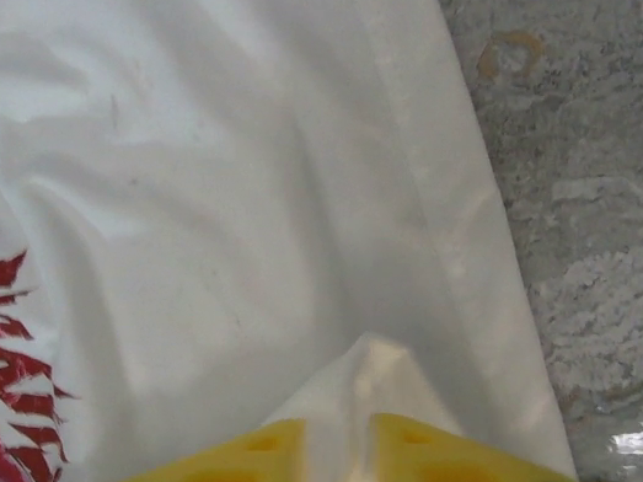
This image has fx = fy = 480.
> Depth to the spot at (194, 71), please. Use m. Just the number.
0.143
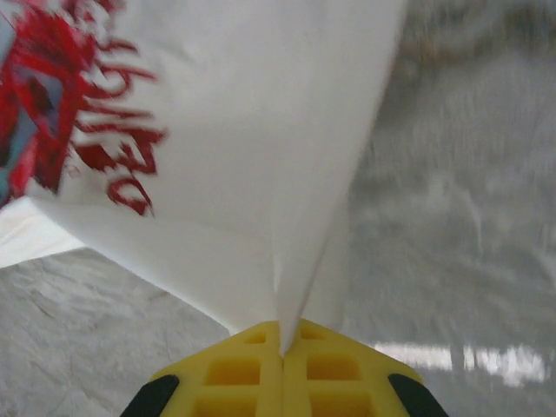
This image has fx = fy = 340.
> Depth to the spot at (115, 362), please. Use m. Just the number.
0.264
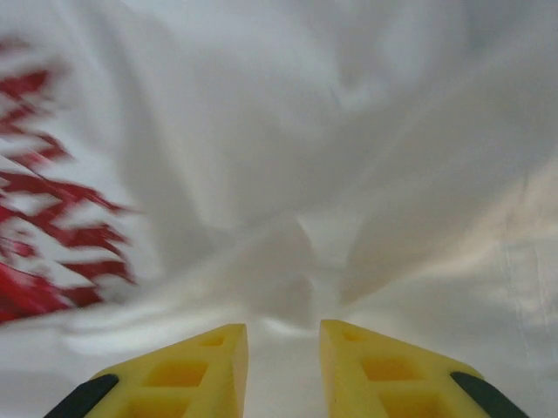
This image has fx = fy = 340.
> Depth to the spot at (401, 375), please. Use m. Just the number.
0.071
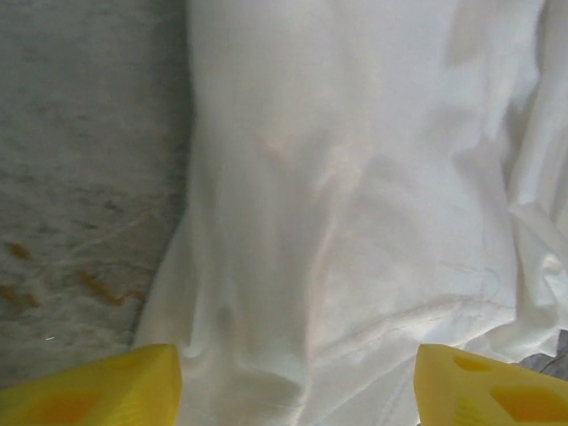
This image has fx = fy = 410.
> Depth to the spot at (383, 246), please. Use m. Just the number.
0.130
